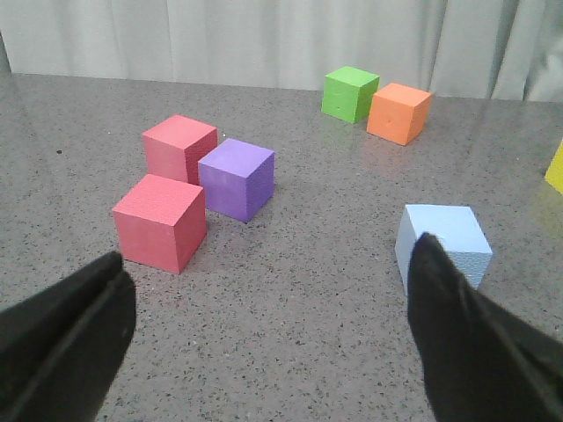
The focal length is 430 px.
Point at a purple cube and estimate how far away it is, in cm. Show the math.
Position in the image: (237, 170)
Endpoints: (225, 214), (246, 143)
Size in pixels = √((246 - 225)² + (214 - 143)²) = 74 px
Actual size ≈ 8.1 cm
Depth = focal length × actual size / size in pixels = 430 × 8.1 / 74 = 47.1 cm
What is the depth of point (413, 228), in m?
0.376
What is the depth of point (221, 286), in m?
0.391
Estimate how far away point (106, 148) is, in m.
0.576
